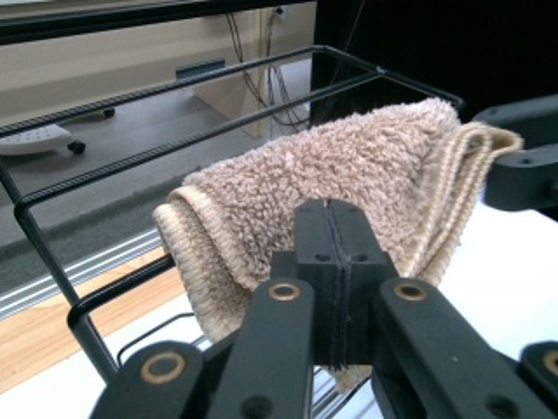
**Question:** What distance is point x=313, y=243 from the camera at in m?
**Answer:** 0.09 m

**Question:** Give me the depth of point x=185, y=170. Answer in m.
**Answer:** 1.59 m

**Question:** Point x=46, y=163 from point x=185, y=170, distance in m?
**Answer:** 0.58 m

